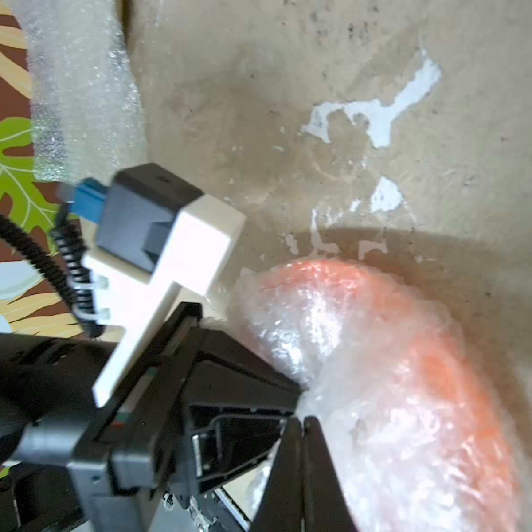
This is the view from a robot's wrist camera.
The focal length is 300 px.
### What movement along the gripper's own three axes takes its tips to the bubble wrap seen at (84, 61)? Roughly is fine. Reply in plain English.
The three-part move needed to put the fingertips on the bubble wrap seen at (84, 61) is 0.22 m to the left, 0.12 m up and 0.29 m forward.

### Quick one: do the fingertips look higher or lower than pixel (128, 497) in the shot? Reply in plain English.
The fingertips are higher in the shot.

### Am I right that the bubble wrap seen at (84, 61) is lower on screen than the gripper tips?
No.

